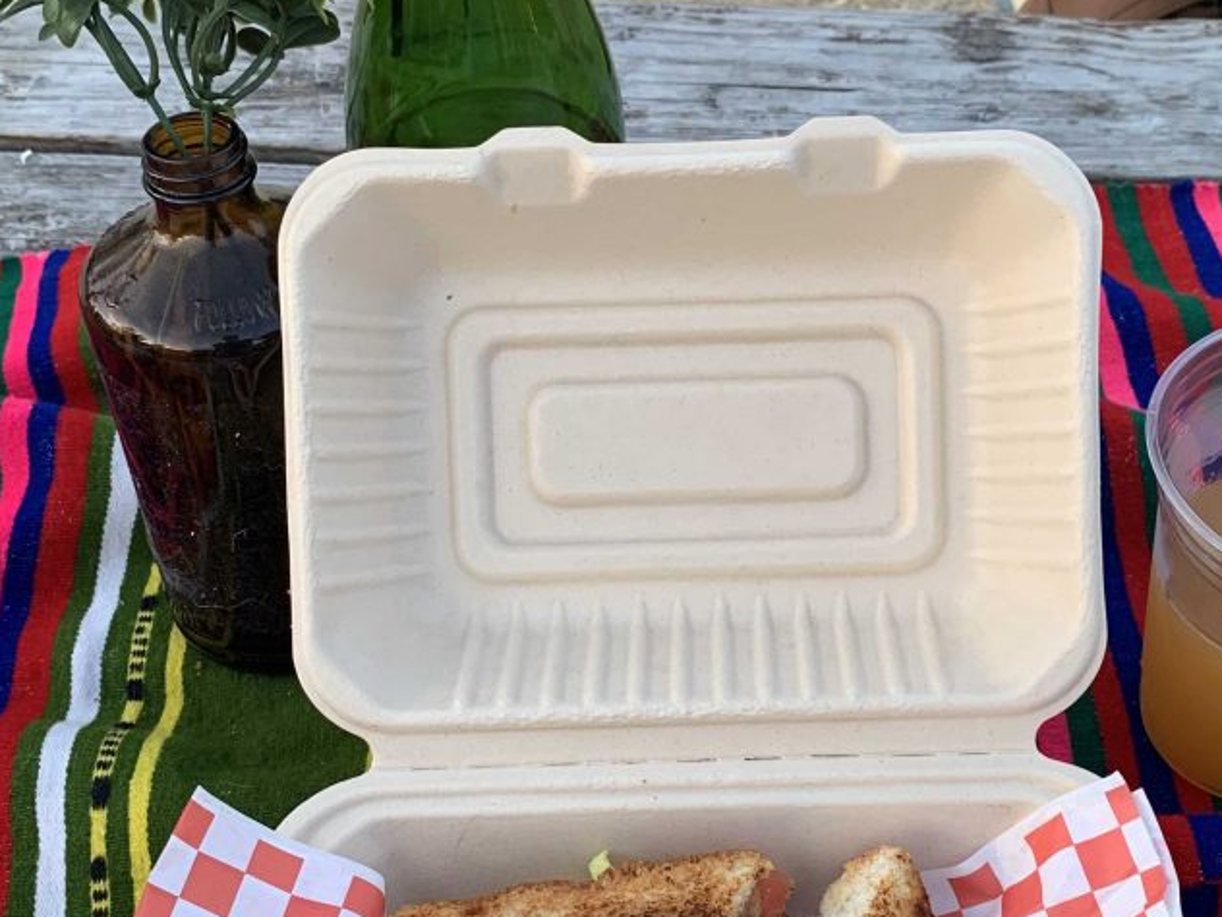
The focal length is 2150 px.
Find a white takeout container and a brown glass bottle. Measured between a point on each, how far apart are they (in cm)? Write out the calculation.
White takeout container: pixel (697, 571), depth ≈ 60.9 cm
Brown glass bottle: pixel (200, 385), depth ≈ 58.6 cm
Difference in the image plane ≈ 14.4 cm
Depth difference = 60.9 - 58.6 = 2.3 cm
Straight-line distance = √(difference in the image plane² + depth difference²) = √(14.4² + 2.3²) = 14.6 cm
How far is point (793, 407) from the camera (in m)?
0.608
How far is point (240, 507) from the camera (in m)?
0.618
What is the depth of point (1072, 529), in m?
0.578
